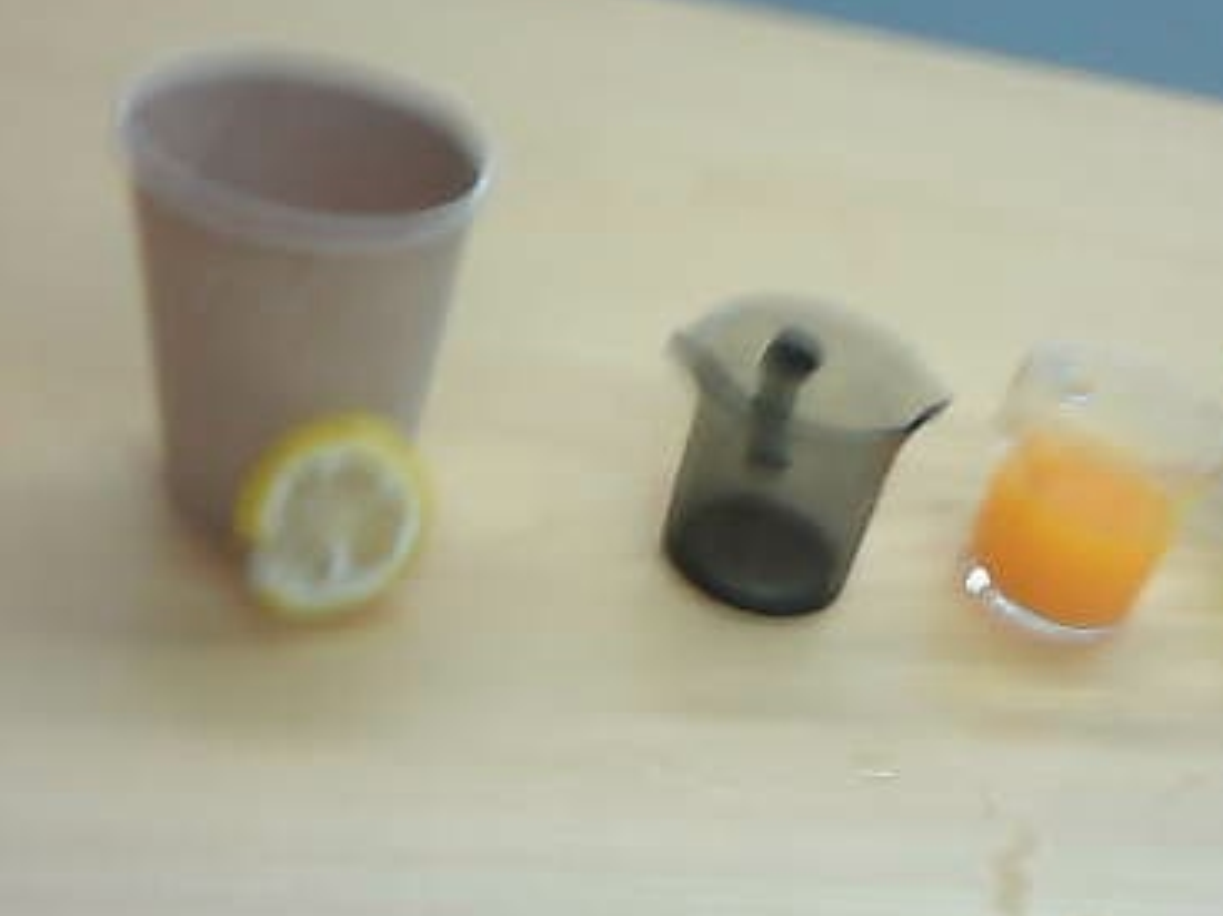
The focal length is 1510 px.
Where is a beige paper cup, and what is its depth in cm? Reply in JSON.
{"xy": [308, 188], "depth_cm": 33.3}
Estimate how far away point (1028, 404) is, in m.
0.41
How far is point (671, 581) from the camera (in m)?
0.38
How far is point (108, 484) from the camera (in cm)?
34.8
